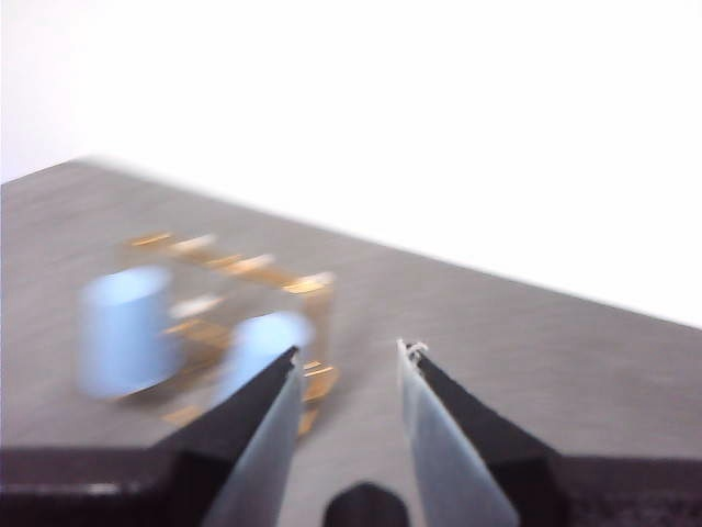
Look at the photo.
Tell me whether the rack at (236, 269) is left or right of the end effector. left
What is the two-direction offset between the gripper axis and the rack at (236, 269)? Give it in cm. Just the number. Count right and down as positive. (-12.7, 12.0)
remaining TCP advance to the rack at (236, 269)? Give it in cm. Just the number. 36.0
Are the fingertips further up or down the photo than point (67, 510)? up
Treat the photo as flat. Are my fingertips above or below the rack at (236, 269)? below
